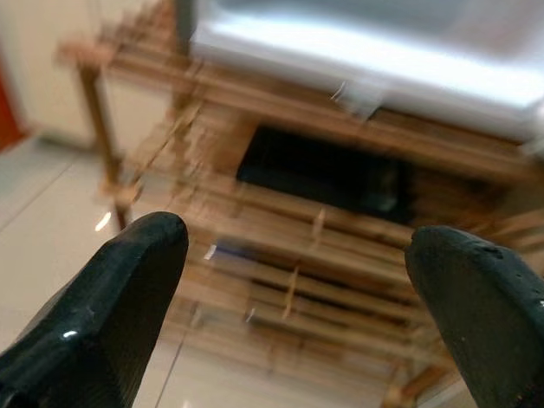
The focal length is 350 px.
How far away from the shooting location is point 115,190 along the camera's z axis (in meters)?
0.472

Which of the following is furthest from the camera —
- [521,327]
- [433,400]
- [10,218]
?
[10,218]

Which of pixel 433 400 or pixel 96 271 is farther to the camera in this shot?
pixel 433 400

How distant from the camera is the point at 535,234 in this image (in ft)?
1.348

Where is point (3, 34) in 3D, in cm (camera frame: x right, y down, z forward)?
(-67.5, -42.6, 87.6)

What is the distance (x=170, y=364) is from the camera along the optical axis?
2.553 ft

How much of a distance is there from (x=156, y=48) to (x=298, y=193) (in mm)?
247

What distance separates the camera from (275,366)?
2.630 ft

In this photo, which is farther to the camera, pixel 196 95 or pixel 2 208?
pixel 2 208

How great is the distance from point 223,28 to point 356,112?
162mm

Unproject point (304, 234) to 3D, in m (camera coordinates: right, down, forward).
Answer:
(0.045, 0.041, 0.476)

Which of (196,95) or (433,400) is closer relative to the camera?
(196,95)

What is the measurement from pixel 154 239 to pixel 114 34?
15.99 inches

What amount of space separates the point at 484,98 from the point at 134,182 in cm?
43.9

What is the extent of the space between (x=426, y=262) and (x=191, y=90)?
0.315m

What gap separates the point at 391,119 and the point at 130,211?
36.0 centimetres

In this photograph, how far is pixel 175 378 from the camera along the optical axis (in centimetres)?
75.9

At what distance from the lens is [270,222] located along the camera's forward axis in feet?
1.570

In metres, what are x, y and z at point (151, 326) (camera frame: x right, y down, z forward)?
(-0.027, 0.027, 0.078)

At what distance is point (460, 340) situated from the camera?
0.080 metres

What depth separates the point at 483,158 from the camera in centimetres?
34.4

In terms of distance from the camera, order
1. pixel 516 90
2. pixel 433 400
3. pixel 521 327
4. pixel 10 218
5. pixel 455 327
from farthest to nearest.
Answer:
pixel 10 218 > pixel 433 400 > pixel 516 90 > pixel 455 327 > pixel 521 327

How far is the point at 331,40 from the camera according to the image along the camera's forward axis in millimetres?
384
